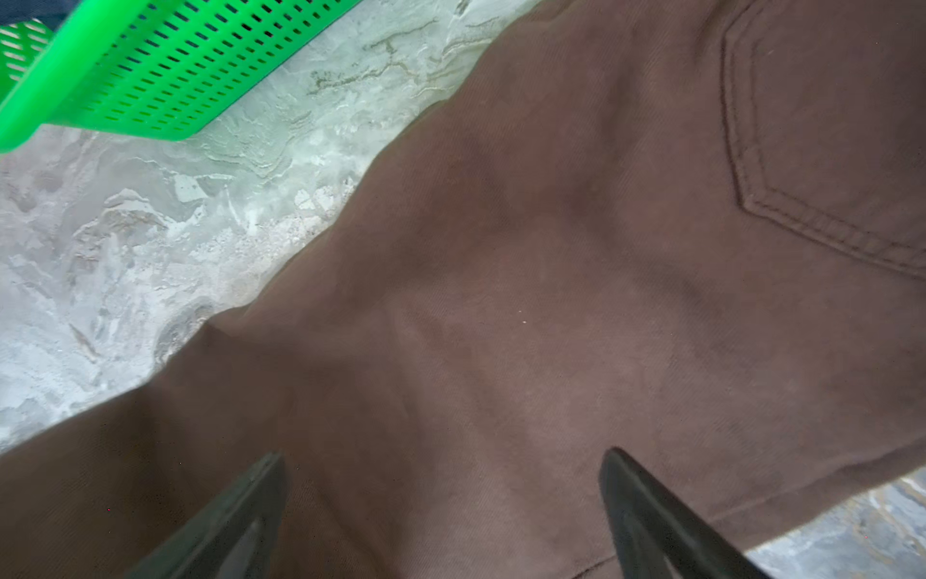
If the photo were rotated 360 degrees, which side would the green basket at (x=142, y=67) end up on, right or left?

left

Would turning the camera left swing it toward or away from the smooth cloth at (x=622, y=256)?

away from

